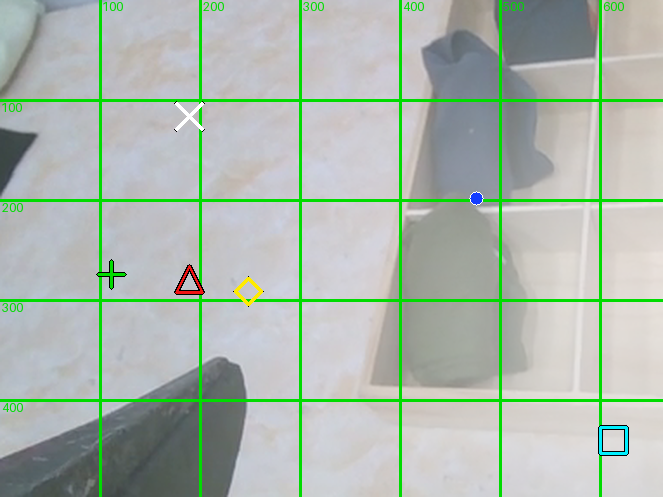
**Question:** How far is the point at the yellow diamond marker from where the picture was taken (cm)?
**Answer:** 53.0 cm

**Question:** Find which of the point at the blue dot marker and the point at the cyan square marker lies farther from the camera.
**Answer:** the point at the blue dot marker

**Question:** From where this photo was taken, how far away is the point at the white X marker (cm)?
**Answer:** 65.5 cm

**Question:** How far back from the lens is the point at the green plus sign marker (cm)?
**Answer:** 59.5 cm

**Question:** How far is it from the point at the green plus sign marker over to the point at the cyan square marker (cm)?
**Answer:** 38.7 cm

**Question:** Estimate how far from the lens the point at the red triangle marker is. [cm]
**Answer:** 55.9 cm

